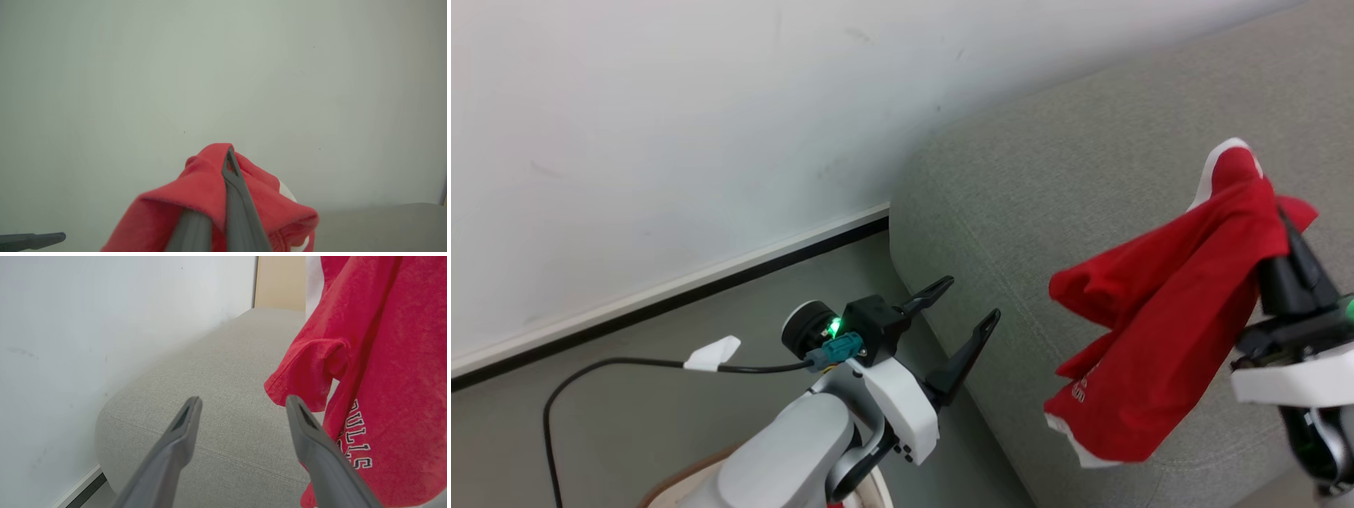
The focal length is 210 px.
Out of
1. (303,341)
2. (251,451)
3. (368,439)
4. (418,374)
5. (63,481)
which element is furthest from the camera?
(63,481)

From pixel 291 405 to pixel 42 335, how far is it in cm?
51.8

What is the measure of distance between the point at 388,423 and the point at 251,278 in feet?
4.728

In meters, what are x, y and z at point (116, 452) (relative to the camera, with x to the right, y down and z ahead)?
(-0.209, 0.137, 0.413)

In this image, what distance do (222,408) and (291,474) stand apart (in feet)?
0.540

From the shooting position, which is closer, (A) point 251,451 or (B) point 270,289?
(A) point 251,451

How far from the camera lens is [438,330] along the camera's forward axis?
0.111m

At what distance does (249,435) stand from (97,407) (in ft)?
1.458

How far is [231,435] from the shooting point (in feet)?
1.162

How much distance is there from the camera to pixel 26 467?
1.443ft

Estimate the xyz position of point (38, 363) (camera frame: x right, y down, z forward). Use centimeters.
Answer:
(-37.0, -3.8, 42.5)

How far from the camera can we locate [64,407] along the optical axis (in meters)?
0.495

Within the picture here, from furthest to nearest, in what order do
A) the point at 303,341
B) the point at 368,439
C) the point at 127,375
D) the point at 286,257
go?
the point at 286,257, the point at 127,375, the point at 303,341, the point at 368,439

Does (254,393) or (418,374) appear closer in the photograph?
(418,374)

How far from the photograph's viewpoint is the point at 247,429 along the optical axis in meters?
0.360

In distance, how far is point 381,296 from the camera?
0.137 metres

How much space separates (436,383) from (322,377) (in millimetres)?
70

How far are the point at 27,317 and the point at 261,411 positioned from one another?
1.531 feet

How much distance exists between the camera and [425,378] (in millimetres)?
121

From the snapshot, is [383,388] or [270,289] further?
[270,289]

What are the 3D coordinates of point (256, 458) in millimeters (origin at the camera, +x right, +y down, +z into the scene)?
(52, 121, 327)

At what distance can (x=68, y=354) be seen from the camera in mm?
477

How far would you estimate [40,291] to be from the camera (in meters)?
0.400
